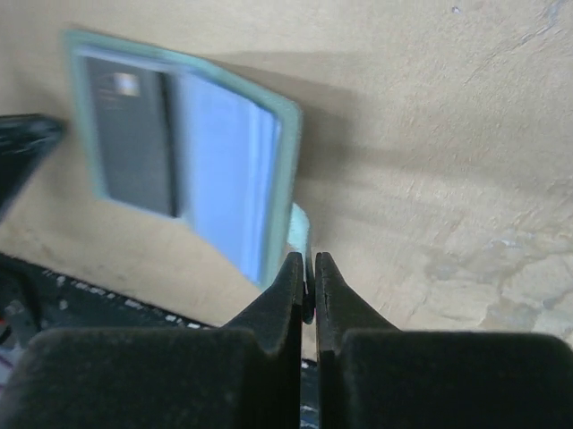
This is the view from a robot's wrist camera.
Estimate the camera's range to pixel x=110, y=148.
23.7 centimeters
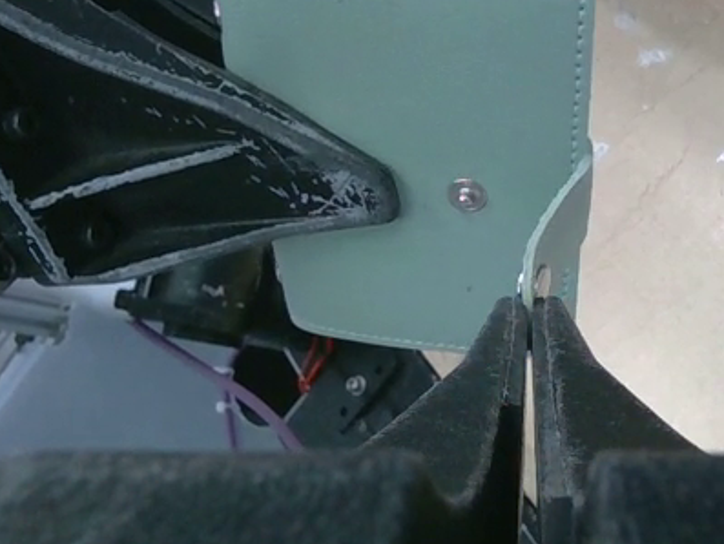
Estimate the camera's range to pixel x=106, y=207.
19.9 centimeters
